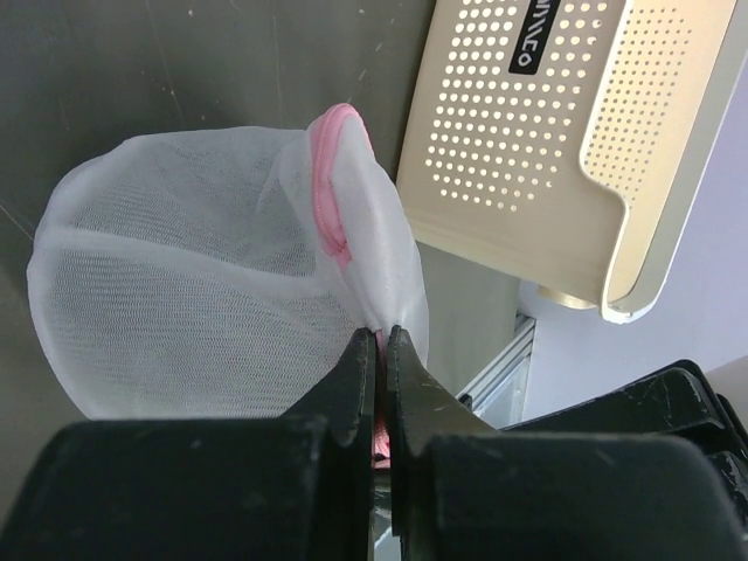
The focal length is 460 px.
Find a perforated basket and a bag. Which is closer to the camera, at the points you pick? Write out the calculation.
Perforated basket: at (546, 172), depth: about 30.8 cm
Bag: at (208, 268), depth: about 17.6 cm
Comparison: 17.6 < 30.8
Answer: bag
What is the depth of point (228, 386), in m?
0.17
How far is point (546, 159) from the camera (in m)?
0.31
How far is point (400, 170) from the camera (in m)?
0.40
